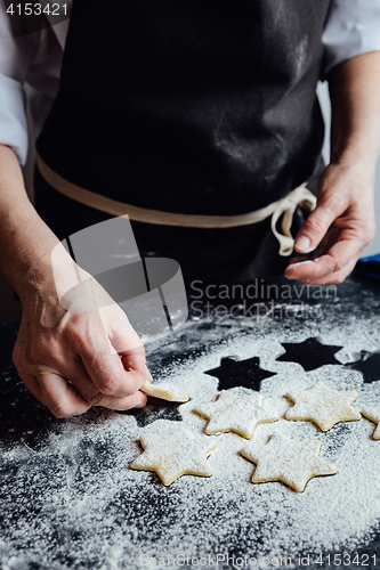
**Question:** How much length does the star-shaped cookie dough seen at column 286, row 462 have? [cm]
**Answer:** 8.0 cm.

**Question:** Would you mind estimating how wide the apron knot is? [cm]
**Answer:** 4.5 cm.

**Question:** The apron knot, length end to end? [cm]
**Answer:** 9.2 cm.

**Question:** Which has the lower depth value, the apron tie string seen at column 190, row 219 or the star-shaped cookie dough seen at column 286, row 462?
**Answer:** The star-shaped cookie dough.

